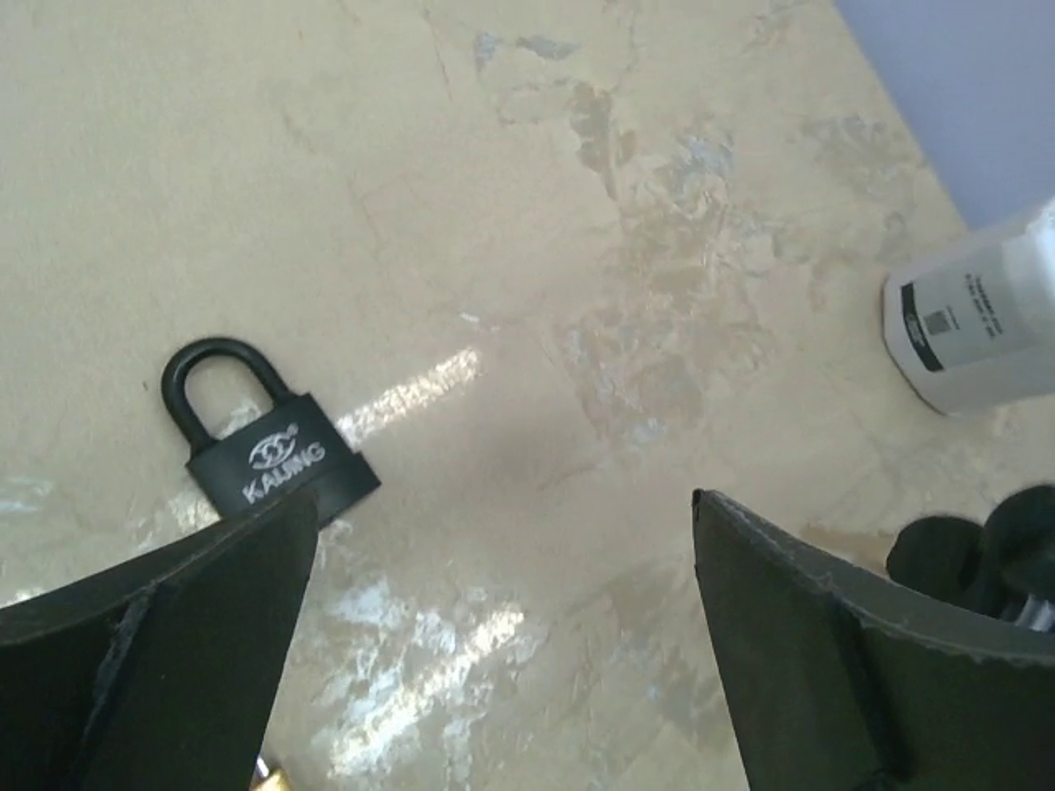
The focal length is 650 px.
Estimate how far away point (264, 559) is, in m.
0.119
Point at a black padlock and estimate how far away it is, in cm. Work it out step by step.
Position in the image: (290, 449)
Edge pixels: (194, 480), (310, 395)
Size in the image = sqrt((310 - 194)^2 + (480 - 395)^2) = 144 px
Real size ≈ 5.1 cm
Distance from the camera = focal length * real size / size in the image = 650 * 5.1 / 144 = 23.0 cm
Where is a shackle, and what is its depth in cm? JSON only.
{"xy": [200, 350], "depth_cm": 24.7}
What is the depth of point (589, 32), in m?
0.388
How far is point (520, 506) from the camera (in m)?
0.301
